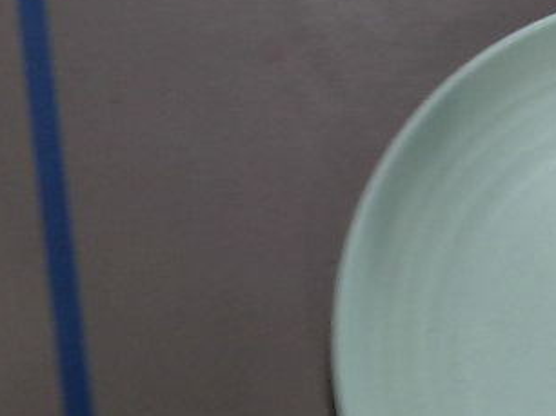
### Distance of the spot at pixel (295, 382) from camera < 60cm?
yes

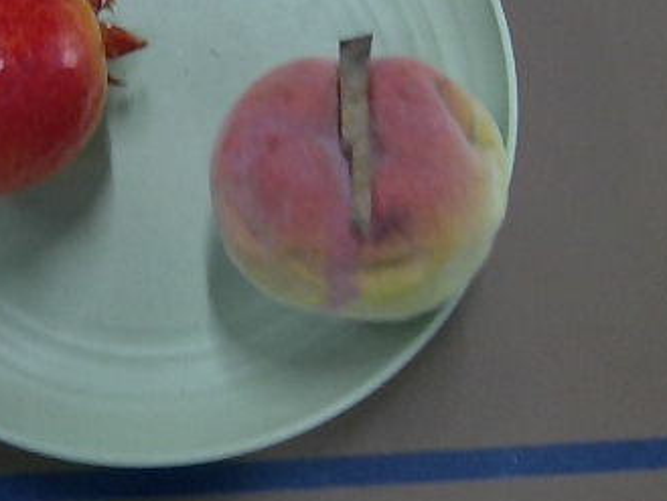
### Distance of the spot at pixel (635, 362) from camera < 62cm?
yes

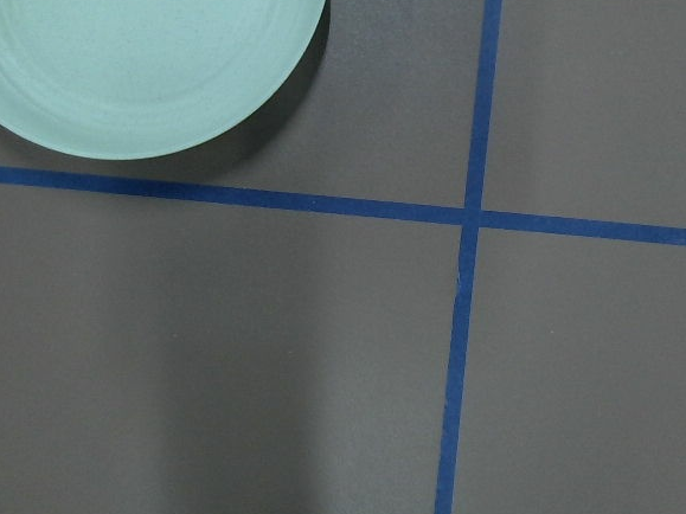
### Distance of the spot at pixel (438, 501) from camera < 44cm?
yes

